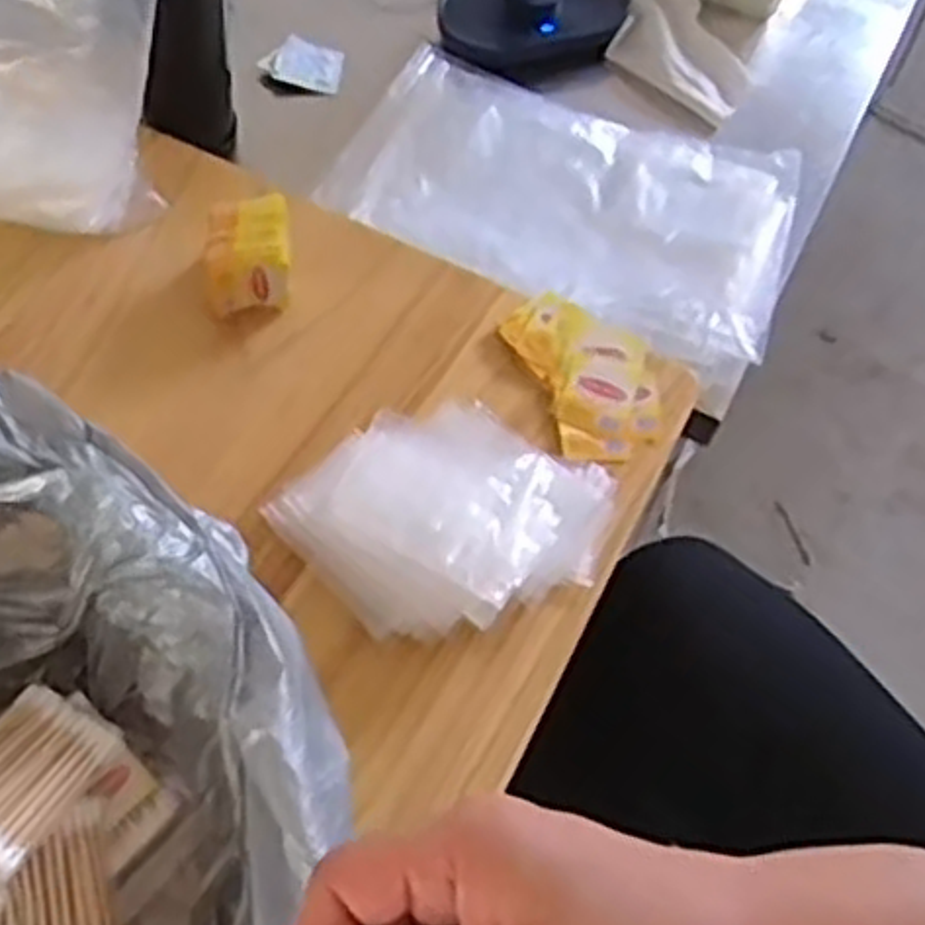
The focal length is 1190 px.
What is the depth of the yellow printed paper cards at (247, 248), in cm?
71.6
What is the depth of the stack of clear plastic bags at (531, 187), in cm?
82.8
